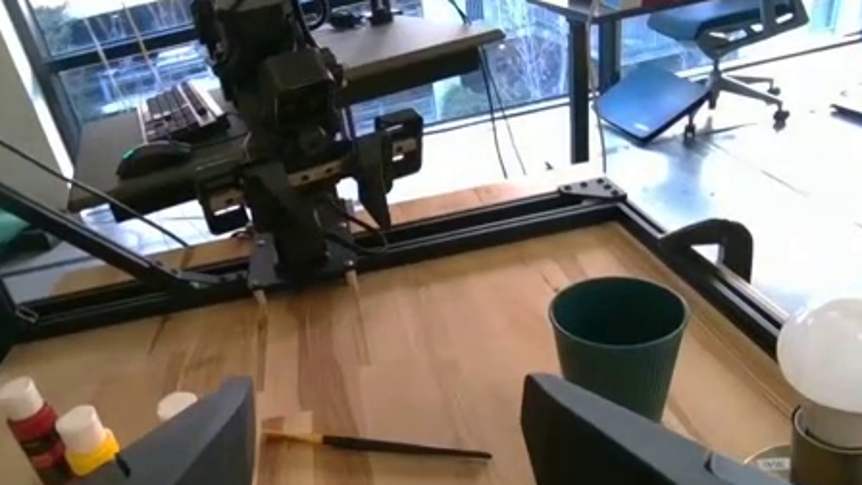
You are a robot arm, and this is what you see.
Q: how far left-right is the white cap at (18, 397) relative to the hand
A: Around 25.3 centimeters to the left.
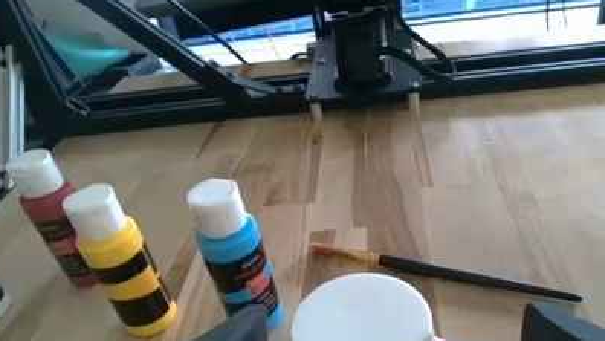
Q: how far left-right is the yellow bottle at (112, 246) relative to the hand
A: Around 14.8 centimeters to the left.
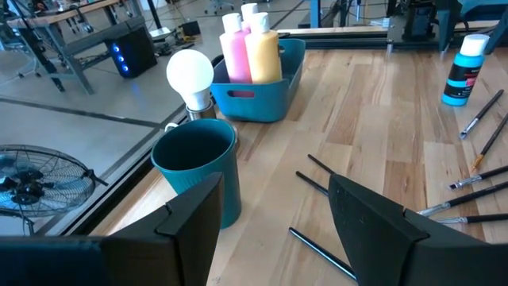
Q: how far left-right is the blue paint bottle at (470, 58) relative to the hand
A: Around 28.6 centimeters to the right.
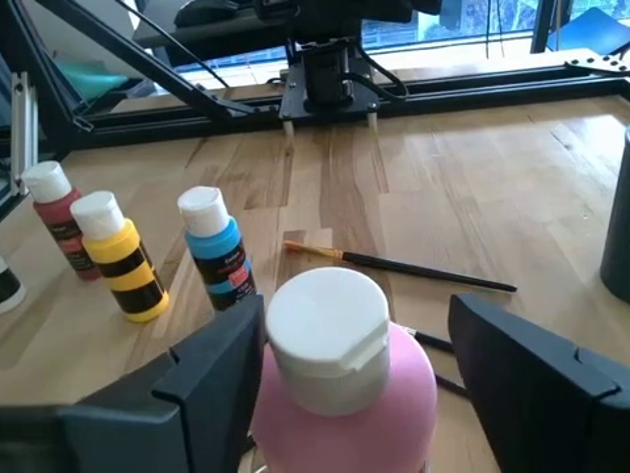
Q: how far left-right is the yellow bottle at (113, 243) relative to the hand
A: Around 14.8 centimeters to the left.
